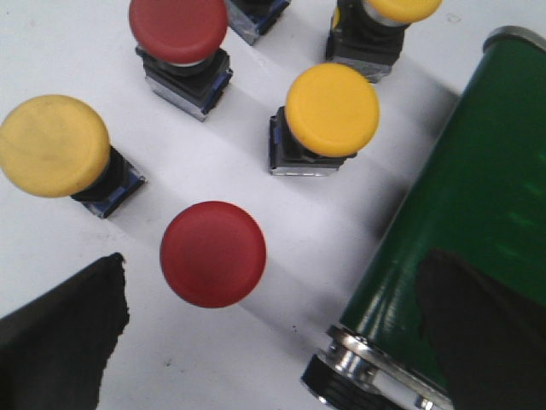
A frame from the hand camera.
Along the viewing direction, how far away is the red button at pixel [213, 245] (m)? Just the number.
0.150

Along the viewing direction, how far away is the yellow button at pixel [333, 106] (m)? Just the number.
0.165

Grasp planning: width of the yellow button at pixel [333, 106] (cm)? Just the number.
3.8

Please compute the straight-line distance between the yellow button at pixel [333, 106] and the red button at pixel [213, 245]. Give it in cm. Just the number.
7.1

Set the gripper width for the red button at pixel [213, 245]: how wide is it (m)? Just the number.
0.038

